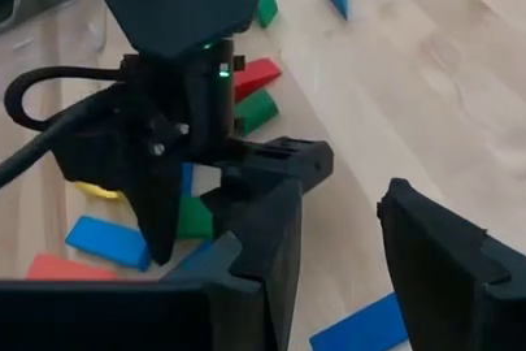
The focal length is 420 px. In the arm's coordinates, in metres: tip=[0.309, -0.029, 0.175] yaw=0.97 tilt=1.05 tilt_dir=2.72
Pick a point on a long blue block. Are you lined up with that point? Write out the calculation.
Long blue block: at (369, 333)
Going straight down, the gripper lands at: (420, 336)
Gap right in the picture ≈ -0.027 m
Gap up in the picture ≈ 0.001 m
Picture right, in the arm's axes = (cos(yaw), sin(yaw)) = (cos(0.97), sin(0.97)) = (0.565, 0.825)
Picture up, in the arm's axes = (-sin(yaw), cos(yaw)) = (-0.825, 0.565)
Move = gap right × picture right + gap up × picture up = -0.027 × (0.565, 0.825) + 0.001 × (-0.825, 0.565) = (-0.016, -0.022) m
Target = tip + move = (0.309, -0.029) + (-0.016, -0.022) = (0.293, -0.051) m
Length of the move = √((-0.016)² + (-0.022)²) = 0.027 m
Lined up (within 0.02 m)? 0.027 ≥ 0.02, so no
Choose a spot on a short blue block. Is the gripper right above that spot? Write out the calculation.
Short blue block: at (103, 238)
Going straight down, the gripper lands at: (420, 336)
Gap right in the picture ≈ -0.225 m
Gap up in the picture ≈ 0.076 m
Picture right, in the arm's axes = (cos(yaw), sin(yaw)) = (cos(0.97), sin(0.97)) = (0.565, 0.825)
Picture up, in the arm's axes = (-sin(yaw), cos(yaw)) = (-0.825, 0.565)
Move = gap right × picture right + gap up × picture up = -0.225 × (0.565, 0.825) + 0.076 × (-0.825, 0.565) = (-0.190, -0.143) m
Target = tip + move = (0.309, -0.029) + (-0.190, -0.143) = (0.119, -0.172) m
Length of the move = √((-0.190)² + (-0.143)²) = 0.238 m
Lined up (within 0.02 m)? 0.238 ≥ 0.02, so no
